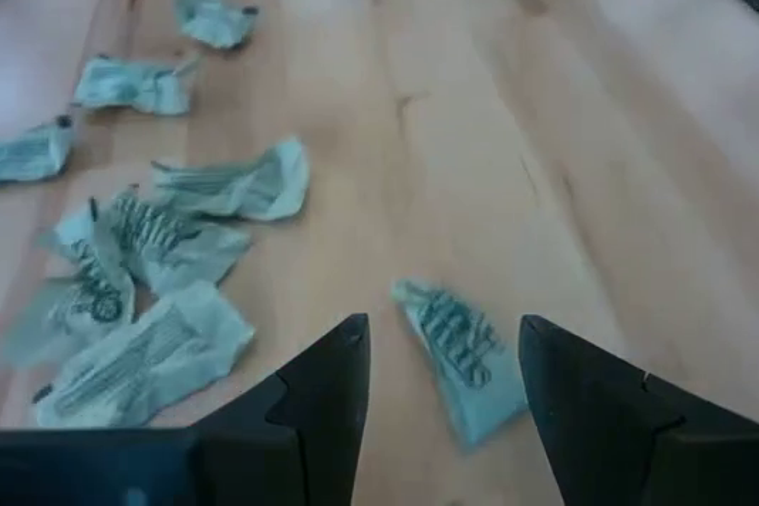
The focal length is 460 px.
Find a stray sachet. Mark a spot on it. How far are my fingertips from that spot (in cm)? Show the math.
Where the fingertips would meet: pixel (447, 335), depth ≈ 11.0 cm
Stray sachet: pixel (478, 373), depth ≈ 12.0 cm
Ahead = object depth − fingertip depth = 12.0 − 11.0 = 1.0 cm
Right of the fingertips ≈ 0.9 cm
Down from the fingertips ≈ 1.2 cm
Straight-line distance = √(ahead² + right² + down²) = √(1.0² + 0.9² + 1.2²) = 1.8 cm
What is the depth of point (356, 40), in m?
0.224
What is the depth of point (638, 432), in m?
0.061
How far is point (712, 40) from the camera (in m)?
0.215
